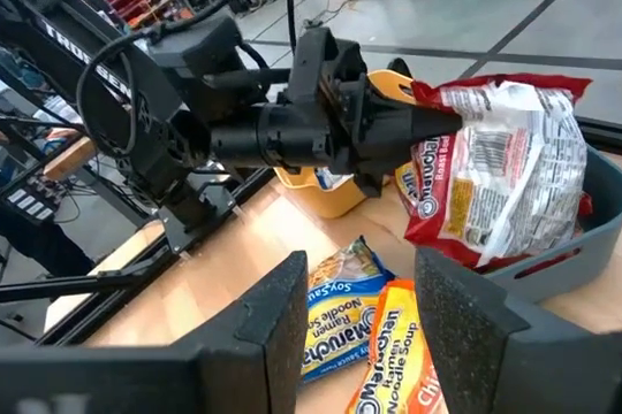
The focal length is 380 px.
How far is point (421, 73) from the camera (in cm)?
226.0
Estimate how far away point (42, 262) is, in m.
1.780
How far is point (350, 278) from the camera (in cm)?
36.6
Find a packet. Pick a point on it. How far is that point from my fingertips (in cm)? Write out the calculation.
Where the fingertips would meet: at (361, 269), depth ≈ 10.9 cm
Packet: at (348, 280), depth ≈ 36.5 cm
Ahead = object depth - fingertip depth = 36.5 - 10.9 = 25.6 cm
Right of the fingertips ≈ 1.2 cm
Down from the fingertips ≈ 5.4 cm
Total distance = √(ahead² + right² + down²) = √(25.6² + 1.2² + 5.4²) = 26.2 cm
